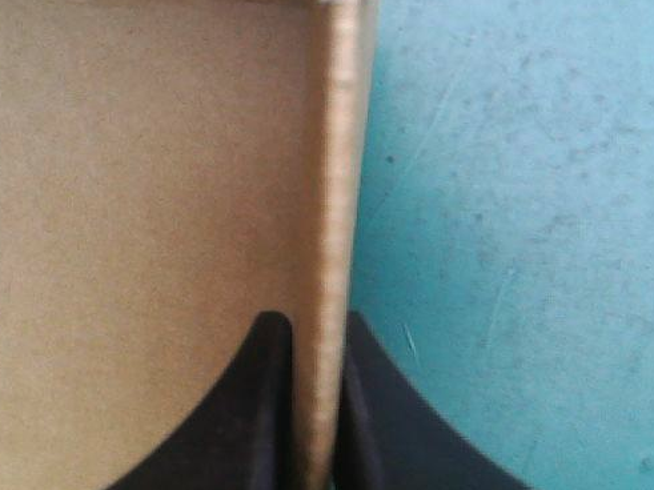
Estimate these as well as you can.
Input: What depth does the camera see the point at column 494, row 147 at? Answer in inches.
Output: about 7.6 inches
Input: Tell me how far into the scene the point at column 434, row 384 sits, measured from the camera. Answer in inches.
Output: about 8.1 inches
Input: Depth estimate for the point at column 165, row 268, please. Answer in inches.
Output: about 7.5 inches
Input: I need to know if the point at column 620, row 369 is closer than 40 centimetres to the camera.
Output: yes
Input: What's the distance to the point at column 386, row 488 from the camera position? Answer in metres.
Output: about 0.071 metres
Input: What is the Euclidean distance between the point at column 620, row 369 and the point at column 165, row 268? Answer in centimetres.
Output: about 13.4 centimetres
